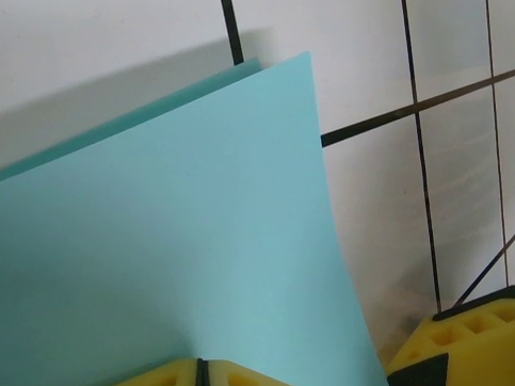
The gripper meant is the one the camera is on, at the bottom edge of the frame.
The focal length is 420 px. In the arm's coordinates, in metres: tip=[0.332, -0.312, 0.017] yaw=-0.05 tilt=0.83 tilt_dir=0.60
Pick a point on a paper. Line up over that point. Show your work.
Paper: at (176, 238)
Going straight down, the gripper lands at: (182, 370)
Error right in the picture ≈ -0.004 m
Error up in the picture ≈ 0.031 m
Picture right, in the arm's axes = (cos(yaw), sin(yaw)) = (cos(-0.05), sin(-0.05)) = (0.999, -0.050)
Picture up, in the arm's axes = (-sin(yaw), cos(yaw)) = (0.050, 0.999)
Move = error right × picture right + error up × picture up = -0.004 × (0.999, -0.050) + 0.031 × (0.050, 0.999) = (-0.002, 0.031) m
New position = tip + move = (0.332, -0.312) + (-0.002, 0.031) = (0.330, -0.281) m
Length of the move = √((-0.002)² + 0.031²) = 0.031 m
Lined up before the move (within 0.02 m)? 0.031 ≥ 0.02, so no
